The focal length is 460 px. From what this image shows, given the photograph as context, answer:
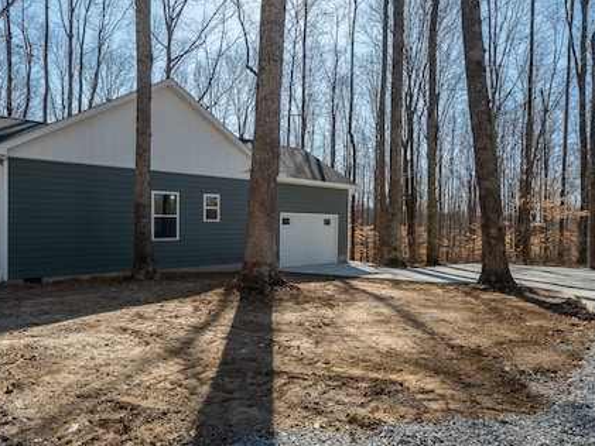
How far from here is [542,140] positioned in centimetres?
2385

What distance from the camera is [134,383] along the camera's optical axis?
3.39 metres

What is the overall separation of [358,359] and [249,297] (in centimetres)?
331

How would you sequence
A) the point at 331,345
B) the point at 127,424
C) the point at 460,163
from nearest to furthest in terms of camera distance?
the point at 127,424
the point at 331,345
the point at 460,163

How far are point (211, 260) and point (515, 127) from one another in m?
20.2

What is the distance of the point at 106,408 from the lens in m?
2.90

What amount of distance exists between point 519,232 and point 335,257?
8919 mm

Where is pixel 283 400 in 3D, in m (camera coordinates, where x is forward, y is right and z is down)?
(3.17, -0.10, 1.23)

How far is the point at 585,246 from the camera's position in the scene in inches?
727

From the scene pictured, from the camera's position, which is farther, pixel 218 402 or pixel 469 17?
pixel 469 17

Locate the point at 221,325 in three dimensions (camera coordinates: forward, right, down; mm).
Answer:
(5453, -922, 1228)

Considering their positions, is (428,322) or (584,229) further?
(584,229)

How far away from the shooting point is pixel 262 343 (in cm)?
467

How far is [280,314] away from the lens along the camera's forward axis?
20.4 feet

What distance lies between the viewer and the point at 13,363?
12.2 feet

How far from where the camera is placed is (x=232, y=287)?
773cm

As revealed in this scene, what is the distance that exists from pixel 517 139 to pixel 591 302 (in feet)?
67.4

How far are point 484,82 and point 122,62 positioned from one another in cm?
1926

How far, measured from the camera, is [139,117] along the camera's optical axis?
30.4 ft

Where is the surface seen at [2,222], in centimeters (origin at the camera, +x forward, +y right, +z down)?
(862, -569, -1)

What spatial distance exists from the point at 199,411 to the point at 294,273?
9.24 m

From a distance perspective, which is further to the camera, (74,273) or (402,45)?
(402,45)

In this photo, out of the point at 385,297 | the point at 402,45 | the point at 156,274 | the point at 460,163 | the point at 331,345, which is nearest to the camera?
the point at 331,345
